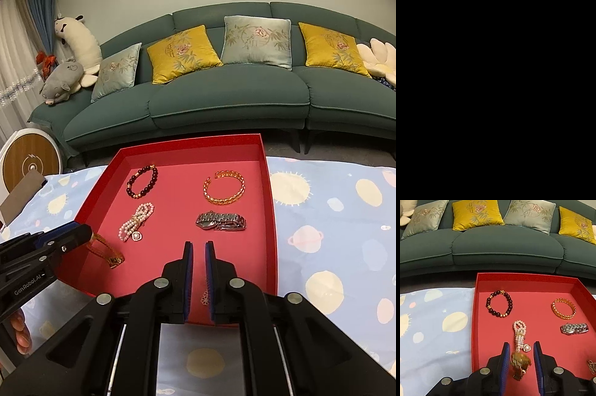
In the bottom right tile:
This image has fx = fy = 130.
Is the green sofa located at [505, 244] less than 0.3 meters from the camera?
No
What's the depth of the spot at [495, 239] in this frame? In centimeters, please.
Estimated at 71.9 centimeters.
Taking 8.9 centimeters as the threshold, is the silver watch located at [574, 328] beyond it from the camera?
Yes
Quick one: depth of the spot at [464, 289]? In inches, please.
Roughly 11.6 inches from the viewpoint.
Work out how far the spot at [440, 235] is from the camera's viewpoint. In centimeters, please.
Estimated at 78.4 centimeters.
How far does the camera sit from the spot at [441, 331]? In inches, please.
It's 8.2 inches away.
